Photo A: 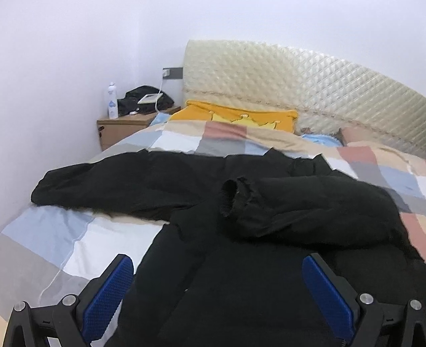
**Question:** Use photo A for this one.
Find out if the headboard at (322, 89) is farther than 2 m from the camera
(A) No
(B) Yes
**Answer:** (A) No

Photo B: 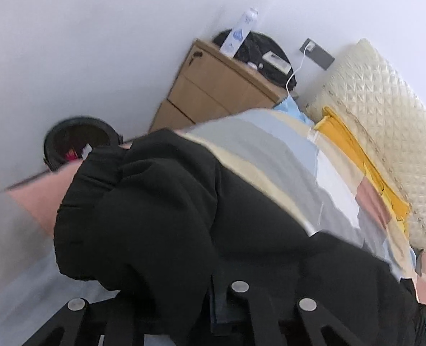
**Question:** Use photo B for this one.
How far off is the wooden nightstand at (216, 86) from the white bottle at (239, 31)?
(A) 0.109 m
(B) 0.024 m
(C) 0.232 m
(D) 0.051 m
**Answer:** (C) 0.232 m

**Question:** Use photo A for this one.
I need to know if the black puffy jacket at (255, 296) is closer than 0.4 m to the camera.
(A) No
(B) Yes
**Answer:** (B) Yes

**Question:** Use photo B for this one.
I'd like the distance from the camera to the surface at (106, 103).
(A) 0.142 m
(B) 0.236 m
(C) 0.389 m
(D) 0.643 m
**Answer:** (D) 0.643 m

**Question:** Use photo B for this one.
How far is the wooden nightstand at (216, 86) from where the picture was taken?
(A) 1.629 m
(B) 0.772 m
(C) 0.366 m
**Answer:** (B) 0.772 m

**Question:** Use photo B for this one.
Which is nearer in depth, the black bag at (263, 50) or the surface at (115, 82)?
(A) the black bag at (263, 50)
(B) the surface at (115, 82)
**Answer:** (B) the surface at (115, 82)

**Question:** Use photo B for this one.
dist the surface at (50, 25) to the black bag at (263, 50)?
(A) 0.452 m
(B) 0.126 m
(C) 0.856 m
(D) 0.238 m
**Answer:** (C) 0.856 m

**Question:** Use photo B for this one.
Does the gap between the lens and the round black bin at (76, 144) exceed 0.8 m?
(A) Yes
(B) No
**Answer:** (B) No

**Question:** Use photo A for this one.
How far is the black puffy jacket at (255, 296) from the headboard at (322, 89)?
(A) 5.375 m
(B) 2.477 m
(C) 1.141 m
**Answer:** (C) 1.141 m

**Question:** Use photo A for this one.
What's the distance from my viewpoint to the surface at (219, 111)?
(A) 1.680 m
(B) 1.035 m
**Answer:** (B) 1.035 m

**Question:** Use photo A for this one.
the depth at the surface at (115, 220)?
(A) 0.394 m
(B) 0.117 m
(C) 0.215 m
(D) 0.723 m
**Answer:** (A) 0.394 m

